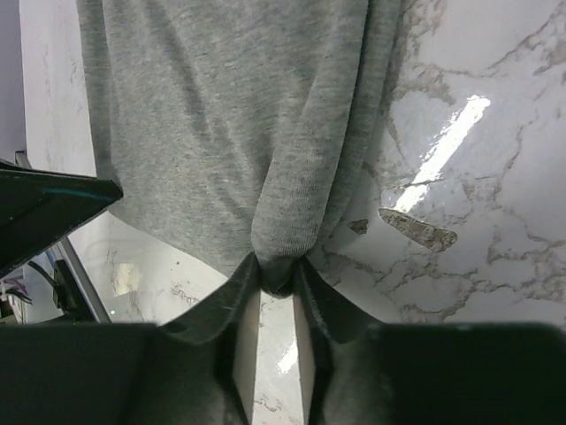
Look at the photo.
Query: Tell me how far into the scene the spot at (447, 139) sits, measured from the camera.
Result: 102 millimetres.
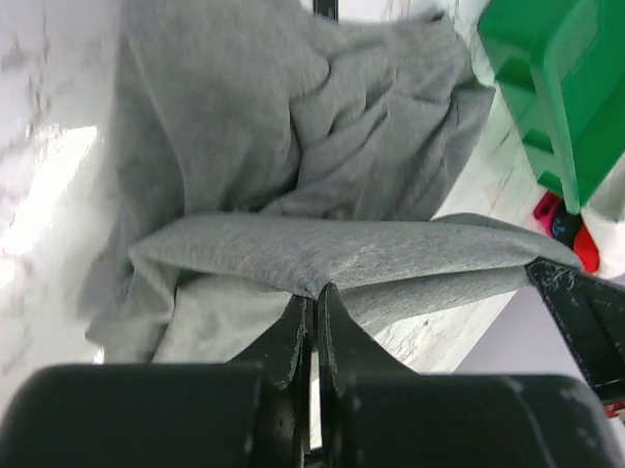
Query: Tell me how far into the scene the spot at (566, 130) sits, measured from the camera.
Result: 327 millimetres.
